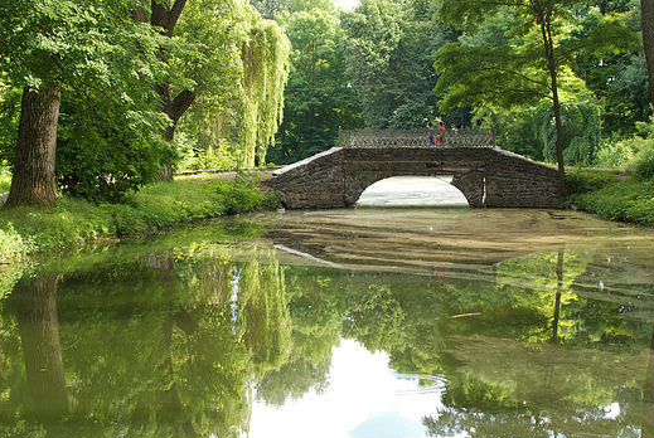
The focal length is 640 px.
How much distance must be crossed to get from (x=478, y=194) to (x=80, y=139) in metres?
15.4

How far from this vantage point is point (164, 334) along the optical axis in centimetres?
555

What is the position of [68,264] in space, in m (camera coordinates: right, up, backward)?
(-3.71, -0.66, -9.37)

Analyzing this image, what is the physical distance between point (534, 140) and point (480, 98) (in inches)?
639

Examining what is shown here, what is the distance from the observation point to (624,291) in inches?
276

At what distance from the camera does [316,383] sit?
4.46 metres

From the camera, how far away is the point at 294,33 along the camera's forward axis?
51.5m

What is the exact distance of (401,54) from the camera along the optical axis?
46.4 meters

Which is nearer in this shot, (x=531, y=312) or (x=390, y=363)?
(x=390, y=363)

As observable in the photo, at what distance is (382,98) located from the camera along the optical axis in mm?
46509

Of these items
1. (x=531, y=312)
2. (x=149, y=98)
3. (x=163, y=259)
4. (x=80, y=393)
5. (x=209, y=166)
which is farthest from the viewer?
(x=209, y=166)

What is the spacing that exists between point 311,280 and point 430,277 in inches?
59.8

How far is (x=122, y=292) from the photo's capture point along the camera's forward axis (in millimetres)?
7335

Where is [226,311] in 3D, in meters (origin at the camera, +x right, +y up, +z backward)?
(-1.00, -0.92, -6.43)

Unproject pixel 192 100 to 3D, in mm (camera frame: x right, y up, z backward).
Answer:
(-4071, 3606, -19477)

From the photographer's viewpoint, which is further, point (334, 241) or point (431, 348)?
point (334, 241)

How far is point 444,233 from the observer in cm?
1371

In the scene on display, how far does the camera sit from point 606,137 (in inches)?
1329

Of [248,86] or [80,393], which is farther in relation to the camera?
[248,86]

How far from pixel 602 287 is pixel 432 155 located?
16.9 m

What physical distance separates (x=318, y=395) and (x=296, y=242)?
8.26 m

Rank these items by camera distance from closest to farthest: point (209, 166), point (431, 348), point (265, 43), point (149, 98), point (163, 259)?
point (431, 348) → point (163, 259) → point (149, 98) → point (265, 43) → point (209, 166)

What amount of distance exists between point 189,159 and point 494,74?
512 inches
